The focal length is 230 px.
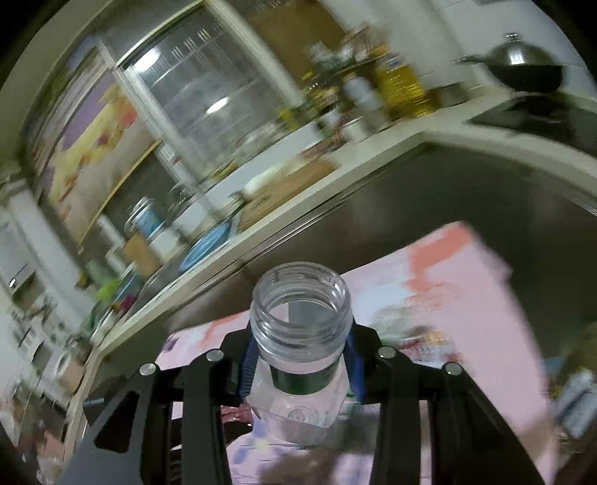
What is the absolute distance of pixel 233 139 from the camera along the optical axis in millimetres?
1137

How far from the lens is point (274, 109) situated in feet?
3.595

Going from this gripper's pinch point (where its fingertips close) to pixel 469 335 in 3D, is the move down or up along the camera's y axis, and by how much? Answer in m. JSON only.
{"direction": "down", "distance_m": 0.086}

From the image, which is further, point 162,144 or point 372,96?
point 162,144

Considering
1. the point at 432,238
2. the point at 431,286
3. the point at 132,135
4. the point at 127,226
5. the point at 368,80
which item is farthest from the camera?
the point at 127,226

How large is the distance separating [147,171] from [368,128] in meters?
1.210

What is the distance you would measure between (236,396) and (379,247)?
568 mm

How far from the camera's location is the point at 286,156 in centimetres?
107.5

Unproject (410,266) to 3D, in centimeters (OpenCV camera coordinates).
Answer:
(22.0, 2.7, 42.0)

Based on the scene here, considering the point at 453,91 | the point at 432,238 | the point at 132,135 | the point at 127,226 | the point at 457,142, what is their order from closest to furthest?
the point at 432,238
the point at 457,142
the point at 453,91
the point at 132,135
the point at 127,226

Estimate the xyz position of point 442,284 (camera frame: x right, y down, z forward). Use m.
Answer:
(0.251, 0.054, 0.345)

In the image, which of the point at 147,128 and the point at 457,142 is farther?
the point at 147,128

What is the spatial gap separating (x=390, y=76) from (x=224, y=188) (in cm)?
95.2

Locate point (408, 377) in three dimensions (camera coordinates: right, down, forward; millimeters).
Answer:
(39, 44, 66)

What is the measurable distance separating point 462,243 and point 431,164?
0.458m

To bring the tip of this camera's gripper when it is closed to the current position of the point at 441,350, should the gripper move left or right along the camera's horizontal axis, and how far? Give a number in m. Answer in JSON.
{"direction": "right", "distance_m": 0.208}

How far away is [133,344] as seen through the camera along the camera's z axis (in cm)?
84.2

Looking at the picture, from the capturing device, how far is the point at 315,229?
2.366ft

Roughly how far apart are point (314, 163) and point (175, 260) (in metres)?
0.856

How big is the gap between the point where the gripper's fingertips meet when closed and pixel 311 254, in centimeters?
62.8

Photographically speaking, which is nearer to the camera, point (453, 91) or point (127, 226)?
point (453, 91)

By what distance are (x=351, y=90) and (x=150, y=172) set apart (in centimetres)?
116.4

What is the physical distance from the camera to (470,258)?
0.331 meters

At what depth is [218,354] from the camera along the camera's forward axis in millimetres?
80

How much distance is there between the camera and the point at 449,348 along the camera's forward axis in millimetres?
262

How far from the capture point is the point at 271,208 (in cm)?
74.4

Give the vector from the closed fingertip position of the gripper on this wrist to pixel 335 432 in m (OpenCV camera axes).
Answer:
(0.051, 0.232, 0.132)
